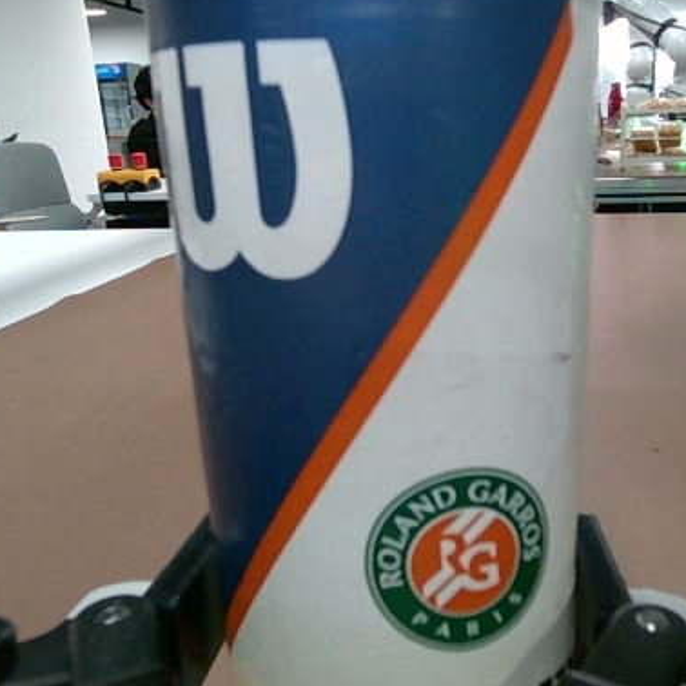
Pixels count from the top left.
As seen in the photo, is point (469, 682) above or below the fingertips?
Below
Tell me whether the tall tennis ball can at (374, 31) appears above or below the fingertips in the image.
Above
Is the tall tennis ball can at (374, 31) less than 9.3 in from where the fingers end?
Yes
